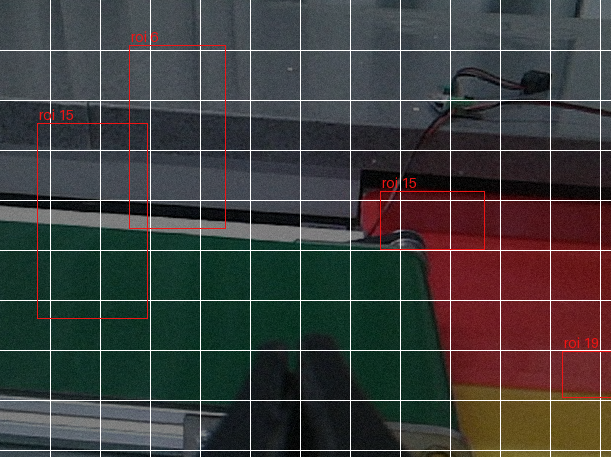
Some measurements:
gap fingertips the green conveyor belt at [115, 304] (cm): 26.1
